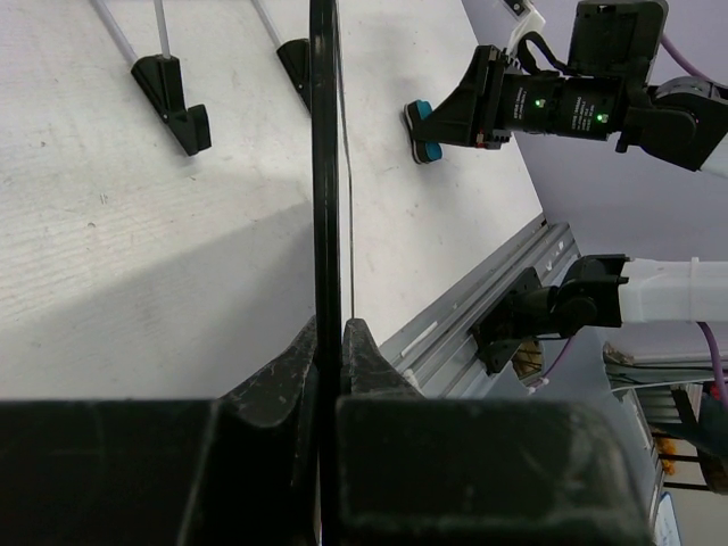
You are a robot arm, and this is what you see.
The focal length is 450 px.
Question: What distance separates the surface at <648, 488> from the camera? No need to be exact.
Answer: 85 cm

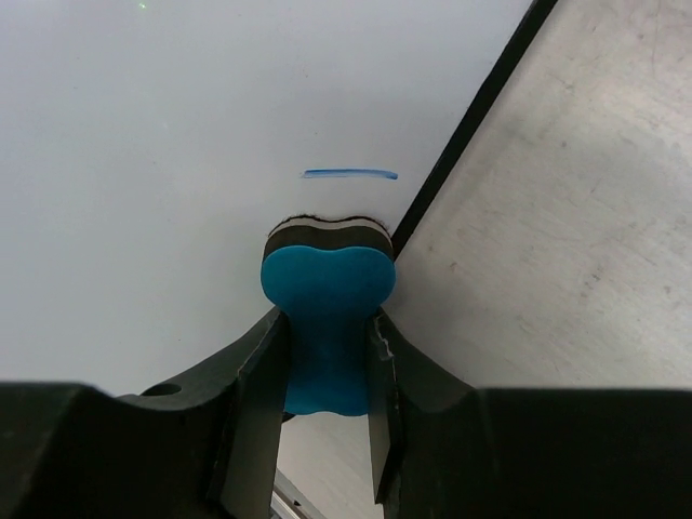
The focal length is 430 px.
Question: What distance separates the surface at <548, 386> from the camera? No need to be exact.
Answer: 13 cm

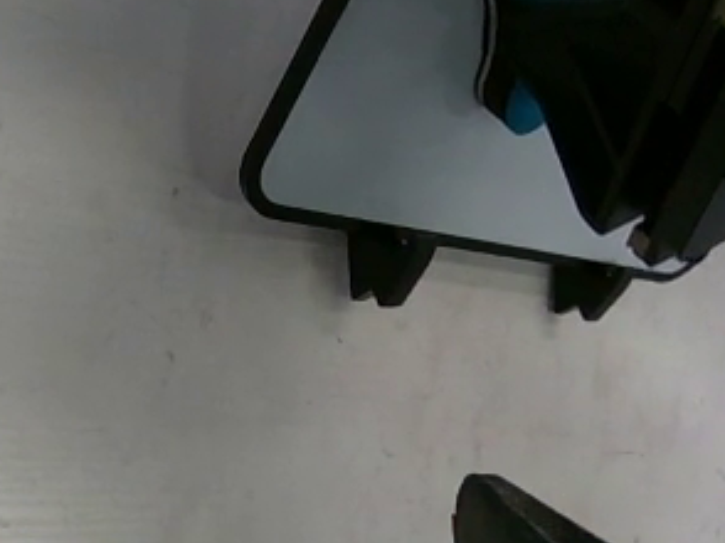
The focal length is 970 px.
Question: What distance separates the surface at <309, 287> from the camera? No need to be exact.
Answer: 37 cm

